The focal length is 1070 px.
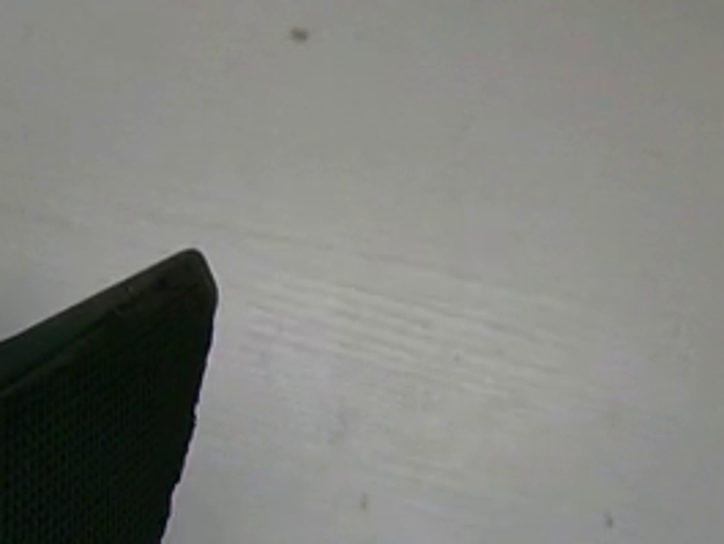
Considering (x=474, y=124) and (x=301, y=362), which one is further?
(x=474, y=124)

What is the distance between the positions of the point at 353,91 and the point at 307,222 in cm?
5.6

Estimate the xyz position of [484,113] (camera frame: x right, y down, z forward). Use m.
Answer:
(0.047, -0.061, 0.406)

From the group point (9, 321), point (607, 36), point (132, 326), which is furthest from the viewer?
point (607, 36)

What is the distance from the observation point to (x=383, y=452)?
1.204ft

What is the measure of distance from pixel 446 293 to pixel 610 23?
5.20 inches

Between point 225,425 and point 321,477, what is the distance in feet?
0.12

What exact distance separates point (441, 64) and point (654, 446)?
165 millimetres

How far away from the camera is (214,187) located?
0.40 metres

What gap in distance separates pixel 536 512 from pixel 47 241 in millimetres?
192

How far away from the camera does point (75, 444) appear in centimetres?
11.4

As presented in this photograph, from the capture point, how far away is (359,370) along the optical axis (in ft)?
1.24

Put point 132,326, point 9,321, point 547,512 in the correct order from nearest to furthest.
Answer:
point 132,326
point 547,512
point 9,321

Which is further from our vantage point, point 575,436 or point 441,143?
point 441,143

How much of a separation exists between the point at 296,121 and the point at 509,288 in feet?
0.33

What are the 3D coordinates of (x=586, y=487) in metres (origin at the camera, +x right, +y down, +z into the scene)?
(0.075, 0.072, 0.360)

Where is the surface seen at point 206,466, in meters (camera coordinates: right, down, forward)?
(-0.048, 0.062, 0.368)

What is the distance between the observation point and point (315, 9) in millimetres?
423

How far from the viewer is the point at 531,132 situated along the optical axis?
40.3cm

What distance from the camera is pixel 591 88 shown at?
408 mm

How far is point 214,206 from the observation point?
397mm

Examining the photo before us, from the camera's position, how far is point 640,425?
1.201ft

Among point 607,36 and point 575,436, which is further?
point 607,36
